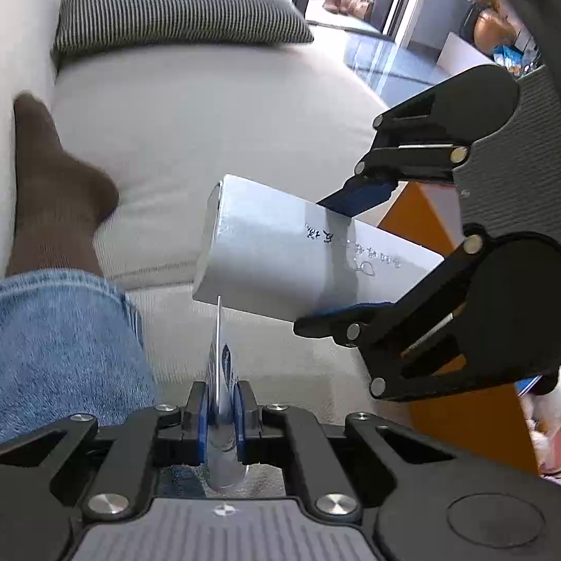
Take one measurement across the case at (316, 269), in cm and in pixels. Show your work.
Physical span: about 6.4 cm
Endpoints: (306, 315), (330, 211)
Span in the image = sqrt((330 - 306)^2 + (315 - 211)^2) = 107 px
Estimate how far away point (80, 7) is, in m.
0.568
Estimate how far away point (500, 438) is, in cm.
20.2
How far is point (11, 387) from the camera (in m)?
0.198
